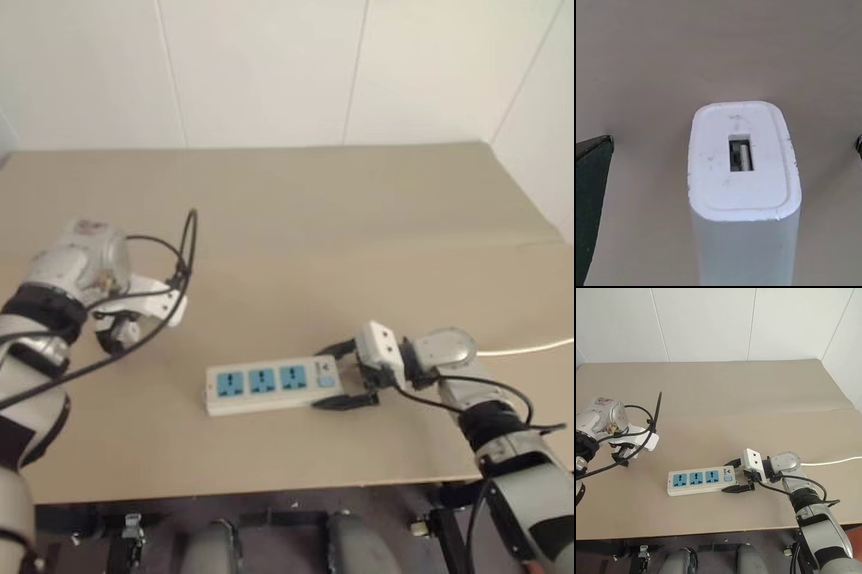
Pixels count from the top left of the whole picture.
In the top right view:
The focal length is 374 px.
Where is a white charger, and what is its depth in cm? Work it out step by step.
Pixel: (743, 208)
Edge pixels: (692, 216), (799, 216)
Apparent size = 799 - 692 = 107 px
True size ≈ 2.2 cm
Distance from the camera = focal length · true size / apparent size = 374 · 2.2 / 107 = 7.7 cm
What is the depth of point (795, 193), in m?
0.078
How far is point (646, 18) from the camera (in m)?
0.088
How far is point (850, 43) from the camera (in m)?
0.089
